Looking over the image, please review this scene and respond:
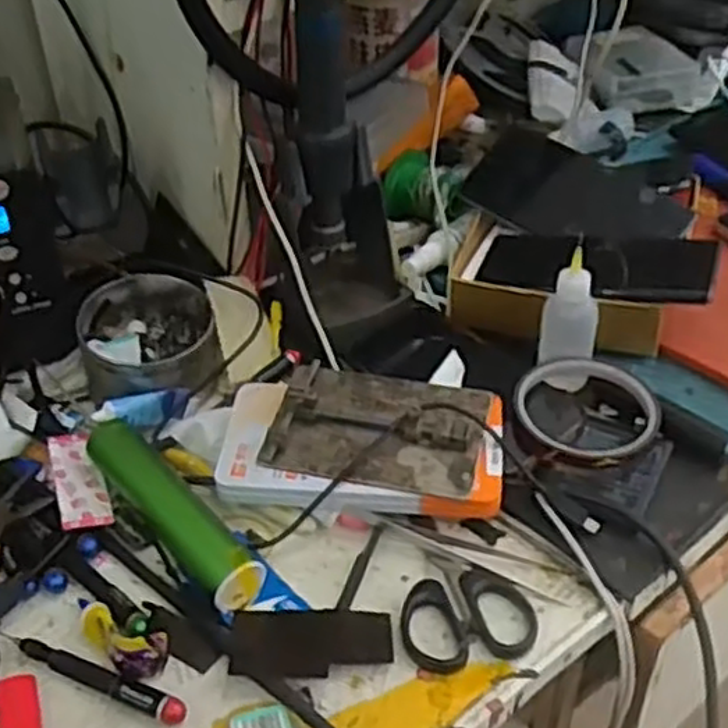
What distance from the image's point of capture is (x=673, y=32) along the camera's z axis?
122.1cm

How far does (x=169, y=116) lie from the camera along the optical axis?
2.241 ft

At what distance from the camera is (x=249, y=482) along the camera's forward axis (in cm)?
55.4

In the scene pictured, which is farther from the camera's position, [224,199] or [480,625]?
[224,199]

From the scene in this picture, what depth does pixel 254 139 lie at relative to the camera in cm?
65.3

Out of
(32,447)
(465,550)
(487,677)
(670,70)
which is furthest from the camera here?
(670,70)

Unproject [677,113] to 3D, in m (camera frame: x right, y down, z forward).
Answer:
(0.328, -0.263, 1.033)

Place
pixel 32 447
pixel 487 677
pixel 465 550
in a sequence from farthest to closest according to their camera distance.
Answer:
pixel 32 447 > pixel 465 550 > pixel 487 677

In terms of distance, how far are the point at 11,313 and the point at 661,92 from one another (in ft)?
2.356

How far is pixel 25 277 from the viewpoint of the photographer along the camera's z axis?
65.9 cm

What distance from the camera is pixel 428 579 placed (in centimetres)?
52.1

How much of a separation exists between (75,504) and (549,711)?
13.75 inches

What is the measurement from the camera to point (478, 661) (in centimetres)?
48.9

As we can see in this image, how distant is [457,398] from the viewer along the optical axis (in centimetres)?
59.6

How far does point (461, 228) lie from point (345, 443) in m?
0.272

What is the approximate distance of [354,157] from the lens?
673 millimetres

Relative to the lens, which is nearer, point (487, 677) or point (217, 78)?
point (487, 677)

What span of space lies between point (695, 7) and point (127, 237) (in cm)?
78.7

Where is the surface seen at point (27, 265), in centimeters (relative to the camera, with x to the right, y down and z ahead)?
(-24.2, -7.1, 65.6)

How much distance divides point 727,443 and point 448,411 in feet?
0.563

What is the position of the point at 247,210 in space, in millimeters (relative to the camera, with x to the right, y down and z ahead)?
(-86, -112, 686)

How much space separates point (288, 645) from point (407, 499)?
4.38 inches
